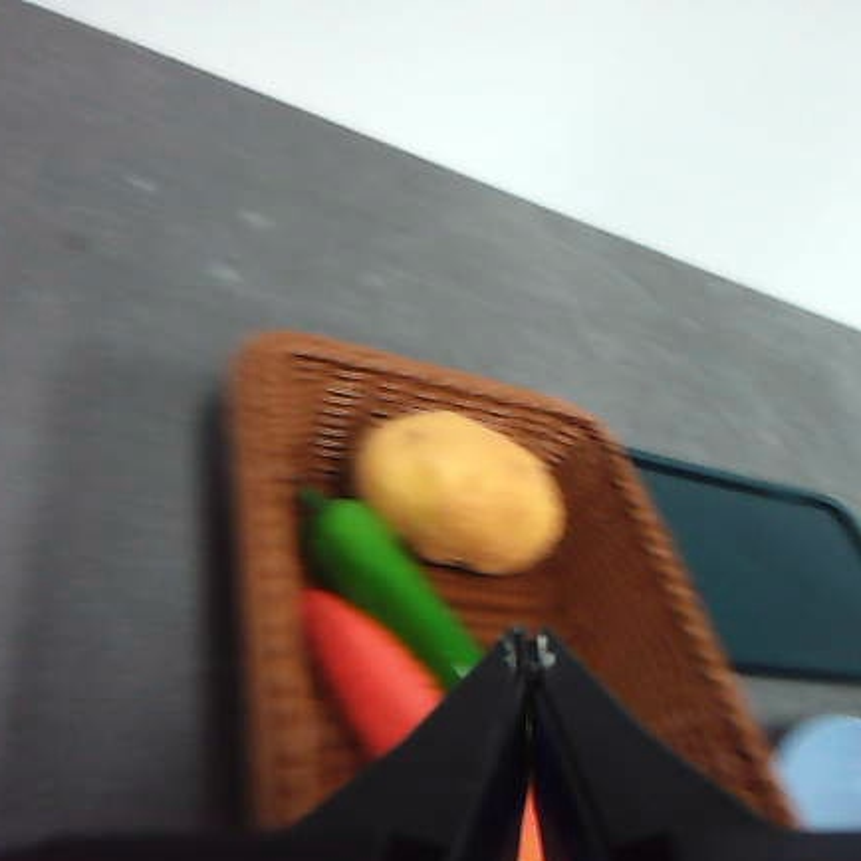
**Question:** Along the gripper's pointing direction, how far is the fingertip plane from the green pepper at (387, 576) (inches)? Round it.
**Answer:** About 8 in.

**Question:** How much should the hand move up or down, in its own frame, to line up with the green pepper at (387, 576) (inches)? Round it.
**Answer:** Down: 3 in.

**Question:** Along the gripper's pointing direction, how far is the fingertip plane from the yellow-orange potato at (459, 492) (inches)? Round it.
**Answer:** About 9 in.

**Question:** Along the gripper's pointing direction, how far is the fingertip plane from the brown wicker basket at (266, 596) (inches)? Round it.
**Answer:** About 5 in.

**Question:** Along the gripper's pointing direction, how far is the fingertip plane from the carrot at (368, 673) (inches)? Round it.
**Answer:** About 6 in.

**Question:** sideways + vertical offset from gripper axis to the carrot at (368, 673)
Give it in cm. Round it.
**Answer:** Left: 6 cm, down: 10 cm.

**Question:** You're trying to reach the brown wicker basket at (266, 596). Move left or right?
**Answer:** Left.

